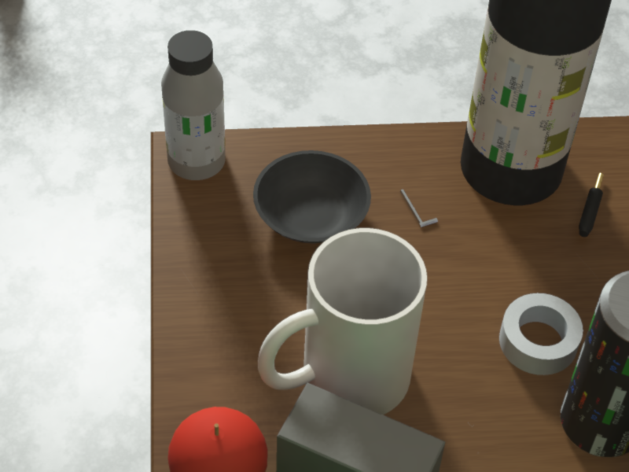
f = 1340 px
the hex key at (x=415, y=212) depth - 95.4 centimetres
the bowl at (x=311, y=196) depth - 95.8 centimetres
pixel (x=250, y=99) depth - 206.4 centimetres
the plug at (x=591, y=208) depth - 95.2 centimetres
pixel (x=99, y=143) depth - 199.9 centimetres
pixel (x=343, y=330) depth - 77.6 centimetres
range the hex key at (x=415, y=212) to the bowl at (x=311, y=196) - 7.5 centimetres
